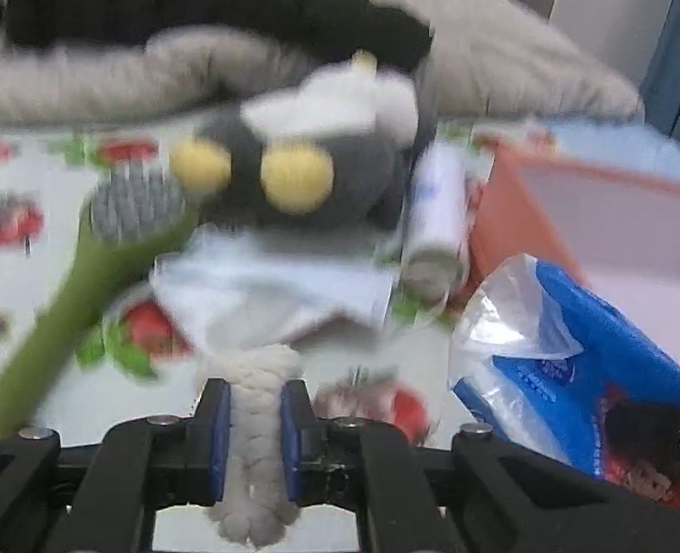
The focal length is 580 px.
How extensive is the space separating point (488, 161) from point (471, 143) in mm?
48

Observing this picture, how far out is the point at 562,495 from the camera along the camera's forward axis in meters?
0.081

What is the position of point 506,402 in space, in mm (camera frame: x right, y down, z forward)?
(60, 44, 197)

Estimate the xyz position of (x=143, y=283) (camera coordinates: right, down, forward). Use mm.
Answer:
(-156, 6, 445)

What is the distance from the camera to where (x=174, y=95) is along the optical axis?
644 mm

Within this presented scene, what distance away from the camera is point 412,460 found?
90 millimetres

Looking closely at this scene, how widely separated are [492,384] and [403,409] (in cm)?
21.0

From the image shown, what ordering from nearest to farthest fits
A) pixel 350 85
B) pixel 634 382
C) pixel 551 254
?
pixel 634 382, pixel 551 254, pixel 350 85

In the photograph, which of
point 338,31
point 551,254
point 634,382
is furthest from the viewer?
point 338,31

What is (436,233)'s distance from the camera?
488 mm

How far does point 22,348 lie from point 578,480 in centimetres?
35.3

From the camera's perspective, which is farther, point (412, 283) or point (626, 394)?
point (412, 283)

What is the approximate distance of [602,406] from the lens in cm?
19.8

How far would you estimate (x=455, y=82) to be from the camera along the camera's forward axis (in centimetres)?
80.0

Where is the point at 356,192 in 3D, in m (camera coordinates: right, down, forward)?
(0.014, -0.068, 0.473)

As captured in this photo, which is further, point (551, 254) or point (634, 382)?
point (551, 254)

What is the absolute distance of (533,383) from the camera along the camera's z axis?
0.664 feet

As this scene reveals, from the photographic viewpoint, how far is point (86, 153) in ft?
1.861

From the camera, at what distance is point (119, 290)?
0.434m

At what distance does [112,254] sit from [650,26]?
8.227ft

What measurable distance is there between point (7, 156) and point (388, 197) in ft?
1.317

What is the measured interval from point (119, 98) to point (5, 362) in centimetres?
37.8

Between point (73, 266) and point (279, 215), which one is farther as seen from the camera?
point (279, 215)
